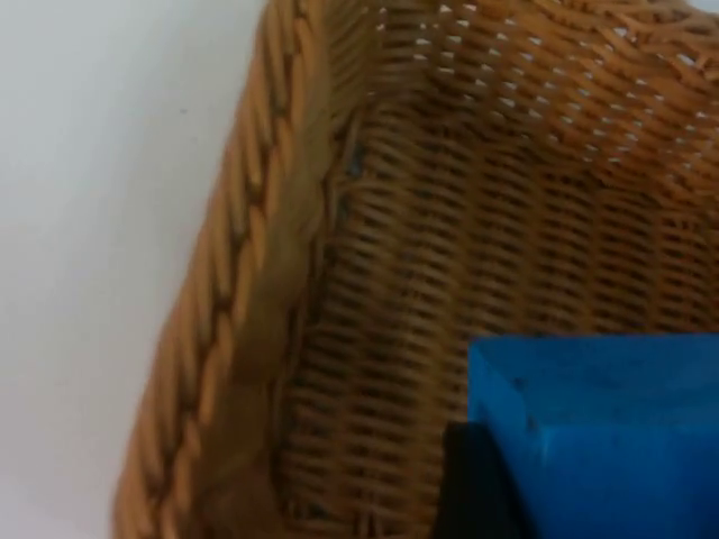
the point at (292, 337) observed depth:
0.19 m
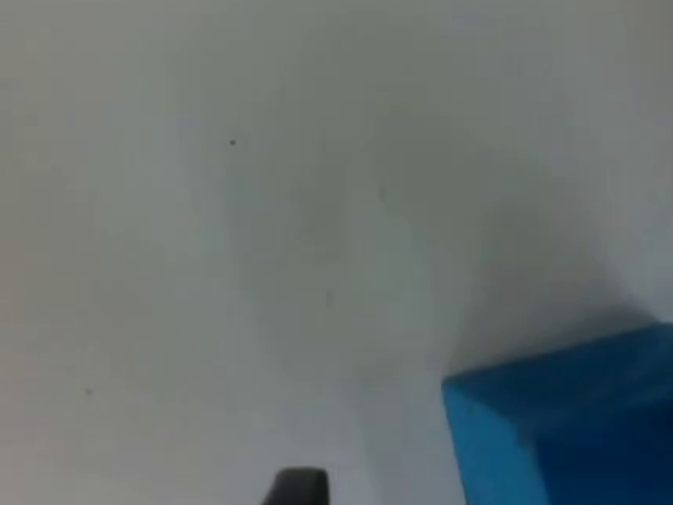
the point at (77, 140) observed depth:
0.17 m
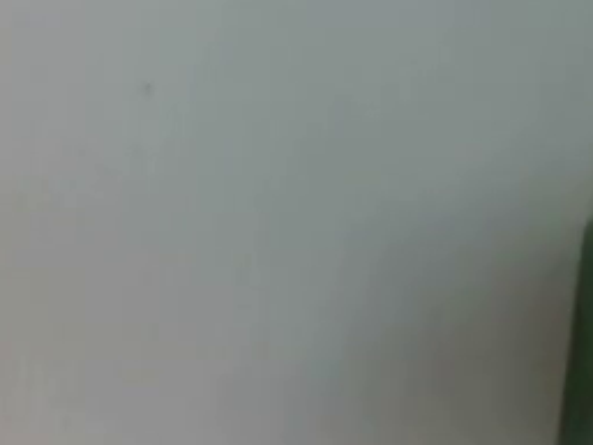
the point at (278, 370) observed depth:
0.20 m
